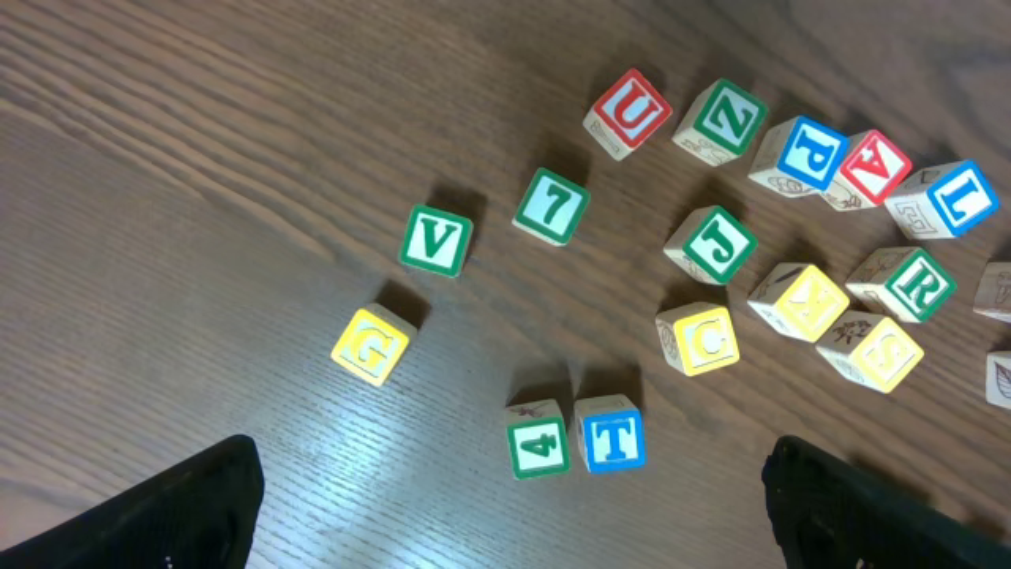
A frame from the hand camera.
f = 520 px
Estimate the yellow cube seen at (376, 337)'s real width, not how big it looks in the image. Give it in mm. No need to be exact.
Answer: ~30 millimeters
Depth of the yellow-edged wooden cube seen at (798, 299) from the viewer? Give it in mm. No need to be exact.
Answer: ~262 millimeters
